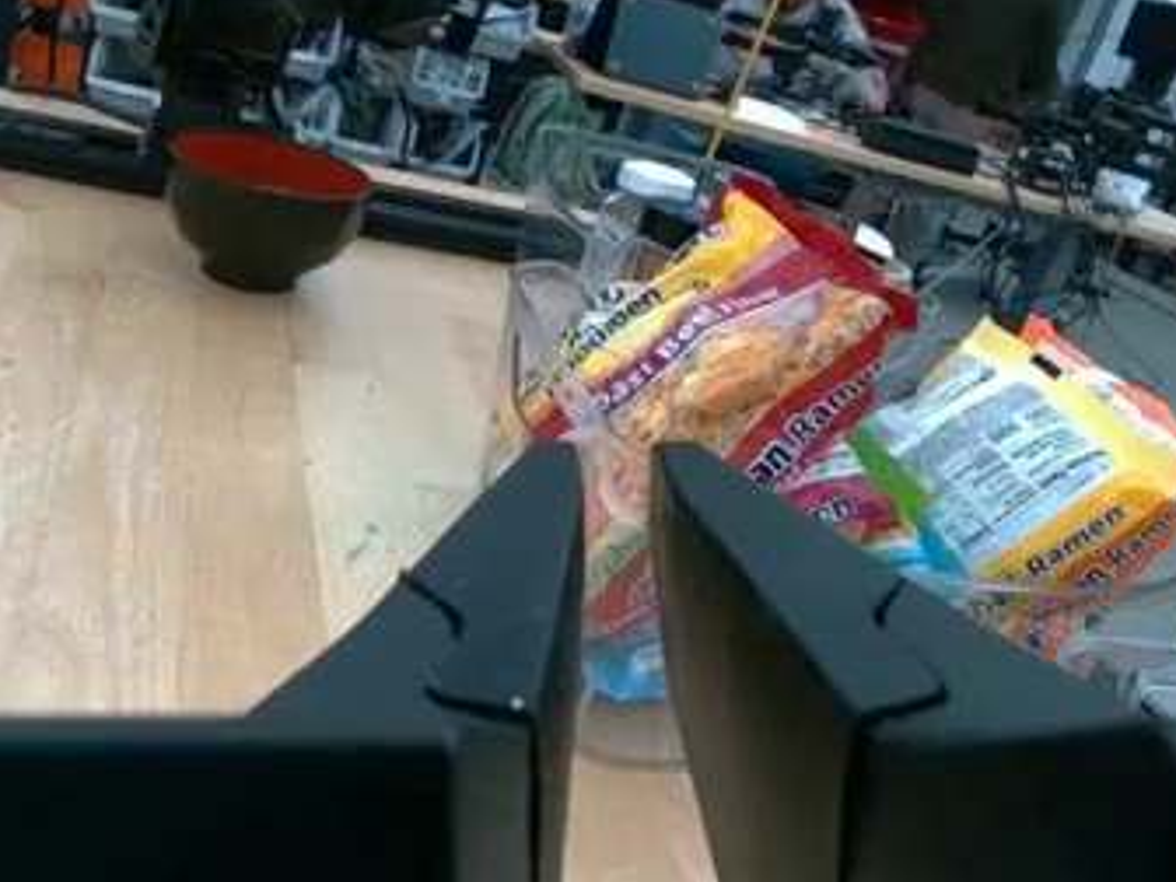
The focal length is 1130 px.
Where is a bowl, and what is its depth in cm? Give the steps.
Location: (267, 197)
Edges: (167, 197), (357, 229)
Size in the image = sqrt((357 - 167)^2 + (229 - 197)^2) = 193 px
True size: about 10.2 cm
Distance = focal length * true size / size in the image = 1130 * 10.2 / 193 = 59.7 cm
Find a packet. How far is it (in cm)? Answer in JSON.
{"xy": [726, 355], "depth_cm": 34.6}
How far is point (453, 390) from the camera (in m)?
0.580
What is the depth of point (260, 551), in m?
0.408
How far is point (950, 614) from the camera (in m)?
0.069
